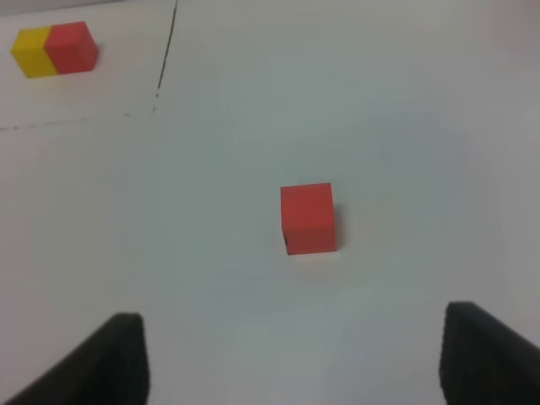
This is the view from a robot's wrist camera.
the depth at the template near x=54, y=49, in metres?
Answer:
About 0.535 metres.
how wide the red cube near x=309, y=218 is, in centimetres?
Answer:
Close to 3.8 centimetres.
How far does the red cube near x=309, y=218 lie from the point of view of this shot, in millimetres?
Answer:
I'd say 367 millimetres.
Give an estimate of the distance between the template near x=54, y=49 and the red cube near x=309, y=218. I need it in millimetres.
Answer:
roughly 346 millimetres
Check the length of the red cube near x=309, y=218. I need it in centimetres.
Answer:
I'd guess 5.3 centimetres.
